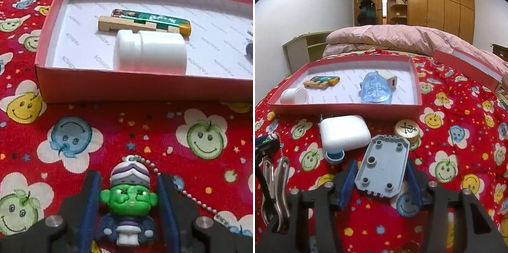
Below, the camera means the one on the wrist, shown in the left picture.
How long is the white bottle near 151,50 in actual size? Round it.

~0.04 metres

Estimate the distance from the camera to the green-faced toy keychain near 129,202. Round it.

~0.10 metres

How far from the camera would you say the red tray near 185,90 is? Round it.

~0.15 metres

From the camera's point of view, is the white bottle near 151,50 or the green lighter near 159,18 farther away?

the green lighter

